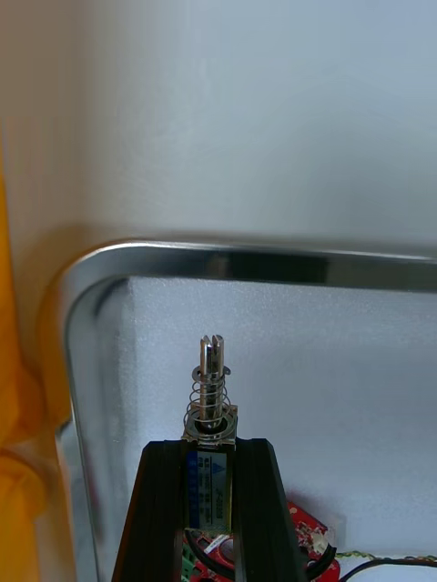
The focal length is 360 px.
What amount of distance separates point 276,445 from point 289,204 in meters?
0.114

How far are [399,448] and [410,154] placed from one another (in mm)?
133

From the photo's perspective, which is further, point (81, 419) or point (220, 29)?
point (81, 419)

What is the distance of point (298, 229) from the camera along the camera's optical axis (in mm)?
135

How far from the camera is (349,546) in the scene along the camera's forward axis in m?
0.194

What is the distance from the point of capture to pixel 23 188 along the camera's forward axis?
13.2cm

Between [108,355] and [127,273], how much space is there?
5.4cm

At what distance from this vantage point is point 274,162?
0.126 m

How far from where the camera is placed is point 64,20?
0.112 meters

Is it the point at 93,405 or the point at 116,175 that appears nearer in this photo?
the point at 116,175

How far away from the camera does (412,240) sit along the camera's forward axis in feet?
0.440

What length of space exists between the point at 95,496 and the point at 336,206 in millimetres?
169

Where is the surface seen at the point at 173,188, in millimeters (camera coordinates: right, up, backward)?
(-13, 34, -131)

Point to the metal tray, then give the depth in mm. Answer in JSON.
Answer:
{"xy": [247, 263], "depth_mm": 110}

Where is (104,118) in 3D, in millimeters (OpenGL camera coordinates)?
(-36, 56, -123)

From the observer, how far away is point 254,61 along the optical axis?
11.5 centimetres

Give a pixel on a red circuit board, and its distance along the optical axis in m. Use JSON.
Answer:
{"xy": [307, 536], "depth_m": 0.177}

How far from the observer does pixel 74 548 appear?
16.8cm
